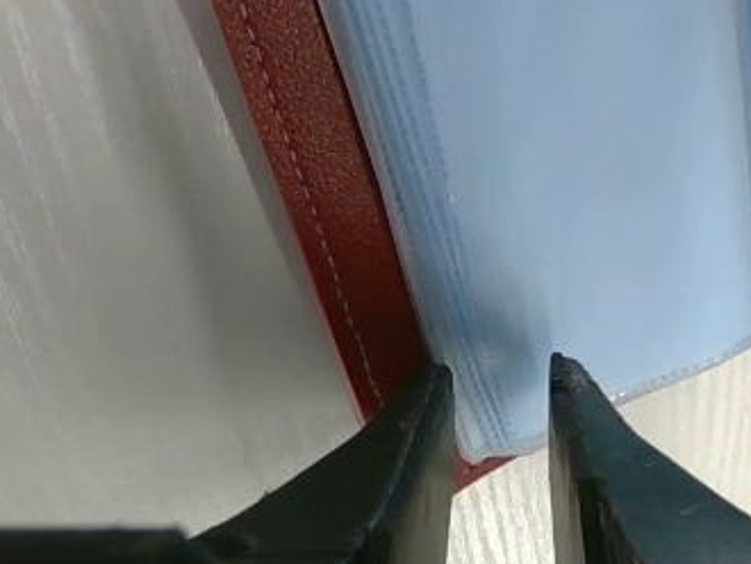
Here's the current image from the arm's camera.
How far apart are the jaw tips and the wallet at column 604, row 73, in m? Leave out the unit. 0.053
